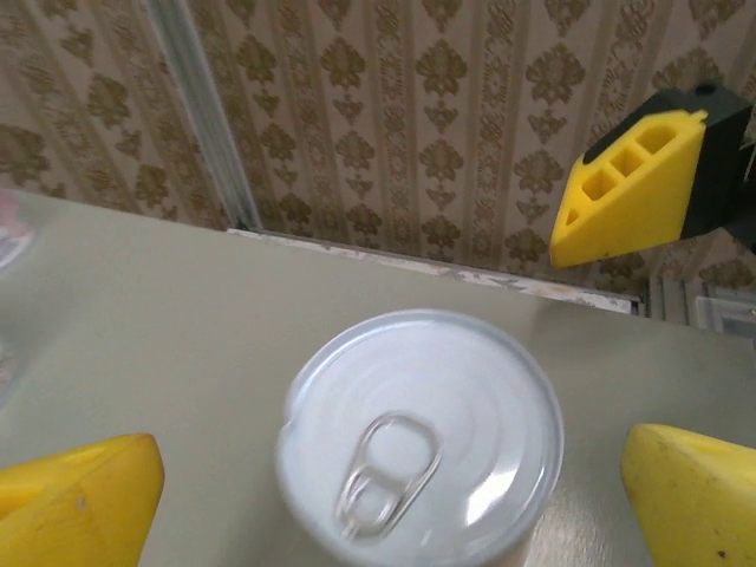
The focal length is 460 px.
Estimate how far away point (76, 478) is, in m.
0.072
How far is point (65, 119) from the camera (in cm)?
56.7
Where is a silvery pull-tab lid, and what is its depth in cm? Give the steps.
Pixel: (421, 440)
Edges: (279, 438), (562, 438)
Apparent size = 562 - 279 = 283 px
Actual size ≈ 7.5 cm
Depth = focal length × actual size / apparent size = 460 × 7.5 / 283 = 12.2 cm
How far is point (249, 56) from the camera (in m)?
0.678
